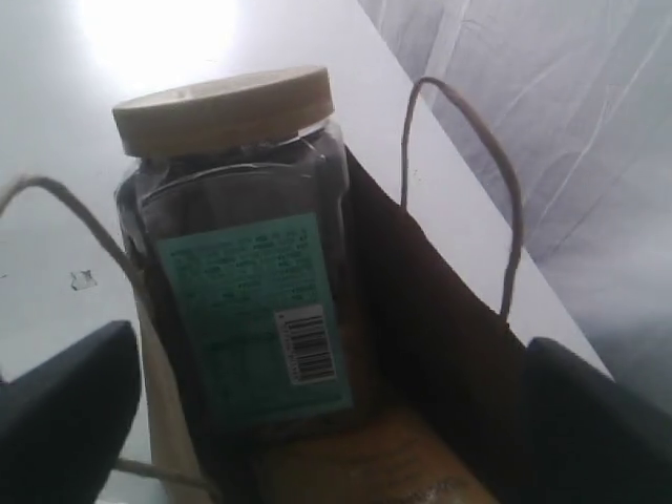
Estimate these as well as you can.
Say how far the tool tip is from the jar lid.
10.6 centimetres
